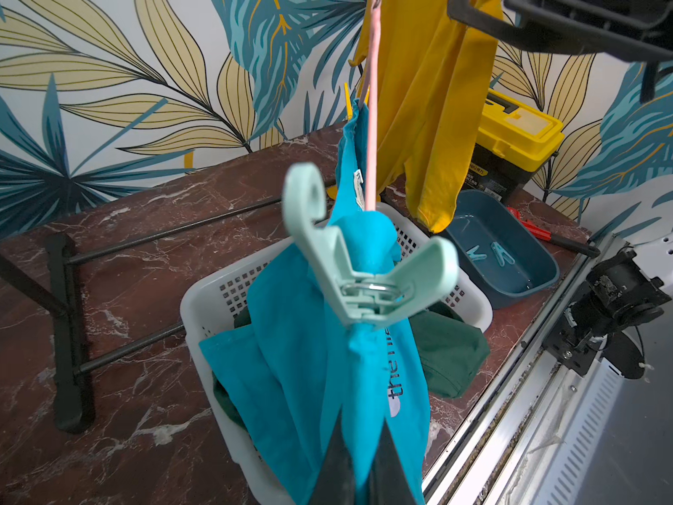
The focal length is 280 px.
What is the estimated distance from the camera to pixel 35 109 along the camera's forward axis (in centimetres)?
49.3

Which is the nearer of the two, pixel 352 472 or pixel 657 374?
pixel 352 472

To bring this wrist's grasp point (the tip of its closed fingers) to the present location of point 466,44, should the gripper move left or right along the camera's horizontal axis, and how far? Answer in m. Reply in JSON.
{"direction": "right", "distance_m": 0.098}

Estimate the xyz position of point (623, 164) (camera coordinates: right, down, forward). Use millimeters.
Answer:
(631, -181, 564)

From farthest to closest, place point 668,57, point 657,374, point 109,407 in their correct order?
point 657,374, point 109,407, point 668,57

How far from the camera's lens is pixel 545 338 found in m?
0.467

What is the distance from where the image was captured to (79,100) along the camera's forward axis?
51.6 cm

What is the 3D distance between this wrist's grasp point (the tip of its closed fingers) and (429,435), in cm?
35.9

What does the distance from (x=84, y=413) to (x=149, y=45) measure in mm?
548

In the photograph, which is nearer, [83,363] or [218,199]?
[83,363]

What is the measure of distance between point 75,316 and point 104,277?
8.2cm

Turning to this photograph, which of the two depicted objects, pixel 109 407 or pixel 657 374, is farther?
pixel 657 374

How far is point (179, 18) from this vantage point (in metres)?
0.532

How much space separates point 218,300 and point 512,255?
0.560m

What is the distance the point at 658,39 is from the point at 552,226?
648 mm

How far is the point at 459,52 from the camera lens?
227mm

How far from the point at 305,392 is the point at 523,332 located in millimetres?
402

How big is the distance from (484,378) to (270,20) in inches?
30.55

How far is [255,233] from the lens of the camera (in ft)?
1.899

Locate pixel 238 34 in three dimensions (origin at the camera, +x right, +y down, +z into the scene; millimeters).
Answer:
(-198, -419, 598)

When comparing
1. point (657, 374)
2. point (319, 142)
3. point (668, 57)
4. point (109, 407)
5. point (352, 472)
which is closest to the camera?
point (352, 472)

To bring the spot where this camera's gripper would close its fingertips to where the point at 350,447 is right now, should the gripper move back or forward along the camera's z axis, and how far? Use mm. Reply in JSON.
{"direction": "back", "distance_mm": 26}

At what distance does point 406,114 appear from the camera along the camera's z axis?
0.279 meters

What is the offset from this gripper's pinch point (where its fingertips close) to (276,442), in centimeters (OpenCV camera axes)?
(-6.3, 11.7, 17.6)

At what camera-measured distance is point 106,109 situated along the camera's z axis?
54.3 cm

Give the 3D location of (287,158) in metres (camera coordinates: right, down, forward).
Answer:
(-0.123, -0.227, 0.740)

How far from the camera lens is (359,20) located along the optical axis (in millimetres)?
745
